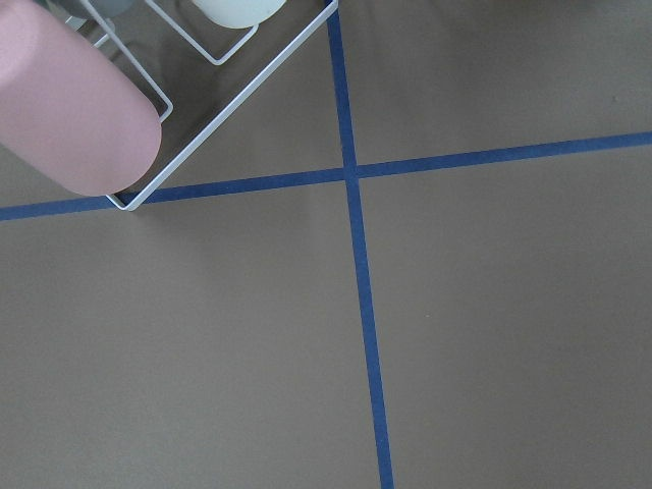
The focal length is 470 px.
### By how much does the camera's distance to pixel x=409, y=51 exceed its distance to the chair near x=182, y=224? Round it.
I'd need a view that shows the chair, and this one doesn't.

### Measure how far pixel x=305, y=61 and pixel x=569, y=284 are from each other. Round it.
26 cm

### Give the pixel coordinates of the pink cup.
x=72, y=113

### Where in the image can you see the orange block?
The camera can't see the orange block from here.

